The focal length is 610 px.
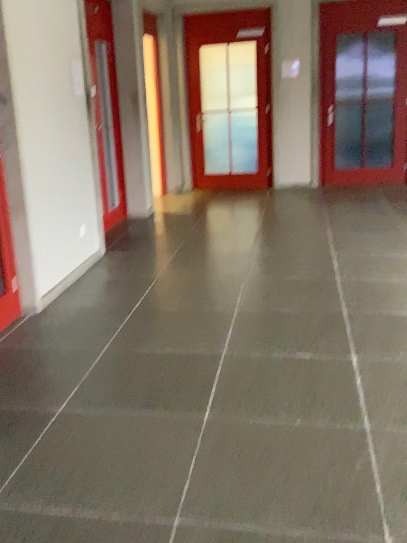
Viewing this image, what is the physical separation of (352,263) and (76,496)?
3297 millimetres

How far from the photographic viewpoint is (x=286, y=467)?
2405 millimetres

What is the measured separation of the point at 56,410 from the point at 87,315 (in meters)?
1.28

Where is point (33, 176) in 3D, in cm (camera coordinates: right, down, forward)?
(-117, -65, 411)

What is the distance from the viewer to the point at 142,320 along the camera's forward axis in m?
3.94

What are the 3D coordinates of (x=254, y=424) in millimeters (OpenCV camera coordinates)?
(219, 658, 2701)

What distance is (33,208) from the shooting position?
4108mm

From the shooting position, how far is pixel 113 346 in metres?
3.56

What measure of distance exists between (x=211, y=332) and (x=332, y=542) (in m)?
1.80

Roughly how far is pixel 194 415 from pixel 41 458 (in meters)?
0.68

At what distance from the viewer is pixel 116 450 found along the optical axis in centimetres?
254

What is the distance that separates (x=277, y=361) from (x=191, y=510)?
127cm

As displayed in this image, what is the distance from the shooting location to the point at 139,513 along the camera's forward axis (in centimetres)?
217

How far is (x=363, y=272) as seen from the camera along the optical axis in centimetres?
476

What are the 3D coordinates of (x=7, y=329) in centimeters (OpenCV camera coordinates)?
(-124, 37, 385)

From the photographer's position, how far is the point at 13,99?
372cm

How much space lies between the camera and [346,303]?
4.13 meters
